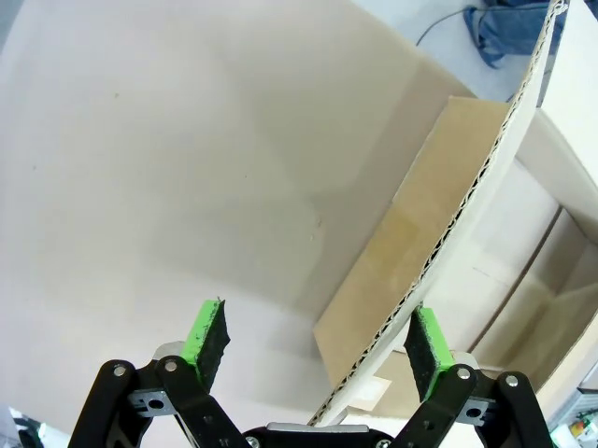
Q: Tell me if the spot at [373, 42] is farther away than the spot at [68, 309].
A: nope
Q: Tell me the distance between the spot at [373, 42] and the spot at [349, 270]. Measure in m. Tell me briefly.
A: Somewhere around 0.198 m.
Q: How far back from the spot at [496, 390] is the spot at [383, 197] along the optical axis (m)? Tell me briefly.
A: Something like 0.198 m.
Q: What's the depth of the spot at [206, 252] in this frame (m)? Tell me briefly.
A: Somewhere near 0.275 m.
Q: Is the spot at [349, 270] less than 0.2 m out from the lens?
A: nope
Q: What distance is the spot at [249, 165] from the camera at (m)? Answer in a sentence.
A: The camera is 0.255 m from the spot at [249, 165].
